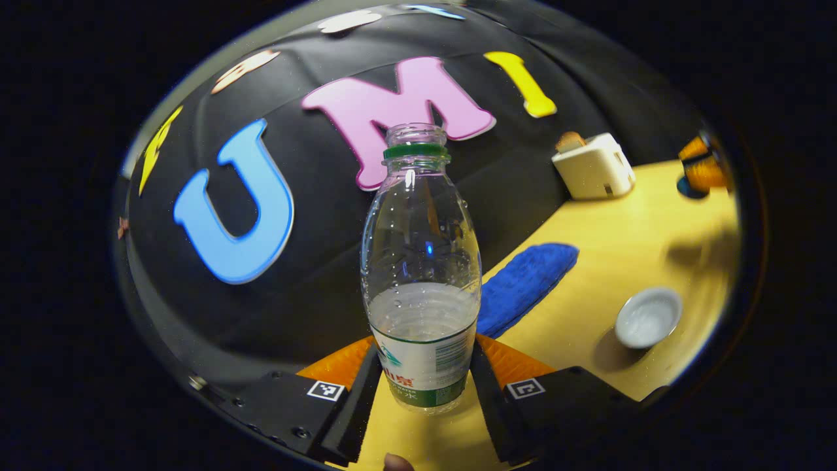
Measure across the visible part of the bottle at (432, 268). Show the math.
Physical size ~ 5.5 cm
Endpoints: (360, 268), (480, 268)
Size in pixels = 480 - 360 = 120 px
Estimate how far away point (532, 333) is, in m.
0.206
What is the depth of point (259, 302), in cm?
34.5
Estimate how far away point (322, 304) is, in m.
0.383
